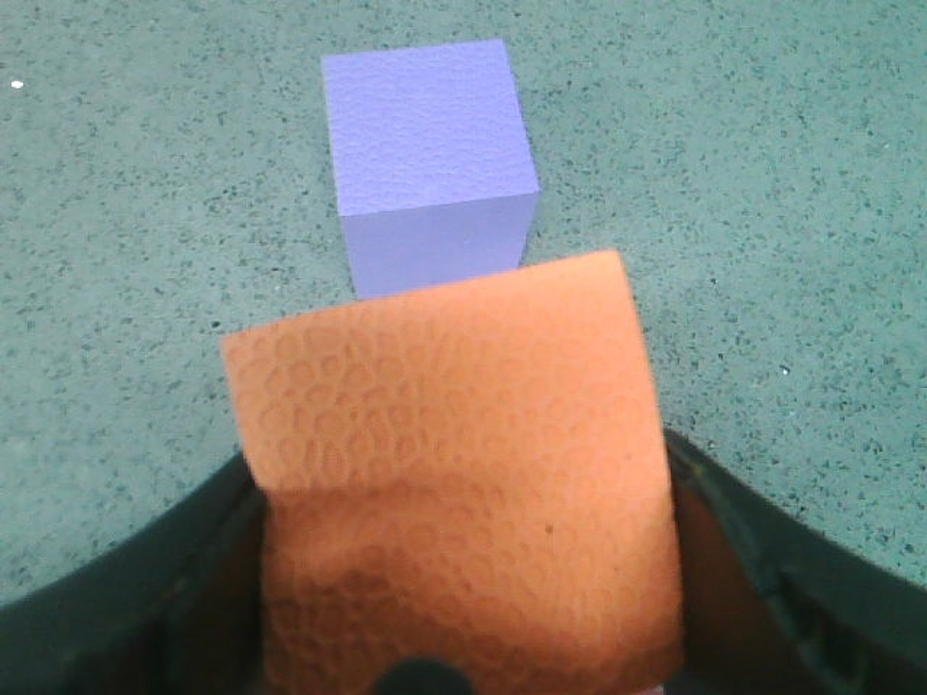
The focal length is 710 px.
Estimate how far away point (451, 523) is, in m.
0.092
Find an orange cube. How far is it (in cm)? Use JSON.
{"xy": [458, 479], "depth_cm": 9.3}
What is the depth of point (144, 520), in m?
0.227
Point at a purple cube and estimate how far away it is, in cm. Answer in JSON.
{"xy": [426, 154], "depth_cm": 21.5}
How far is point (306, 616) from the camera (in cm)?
9.0
